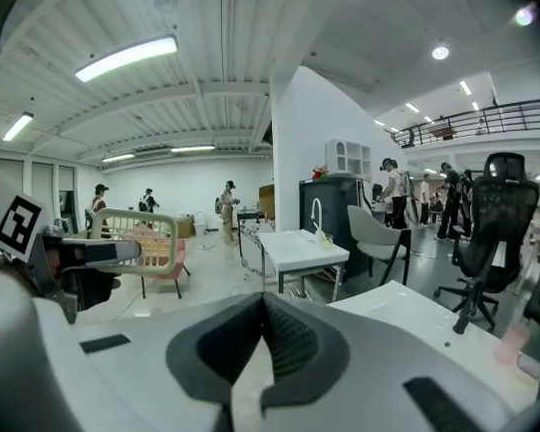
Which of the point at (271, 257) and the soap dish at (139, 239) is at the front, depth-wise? the soap dish at (139, 239)
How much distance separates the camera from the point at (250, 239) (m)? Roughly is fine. roughly 1.99 m
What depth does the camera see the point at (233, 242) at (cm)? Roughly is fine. roughly 370 cm
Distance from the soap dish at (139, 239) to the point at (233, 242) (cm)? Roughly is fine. roughly 367 cm
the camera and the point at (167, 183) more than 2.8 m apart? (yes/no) yes
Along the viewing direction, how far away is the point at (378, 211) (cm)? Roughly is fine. roughly 228 cm
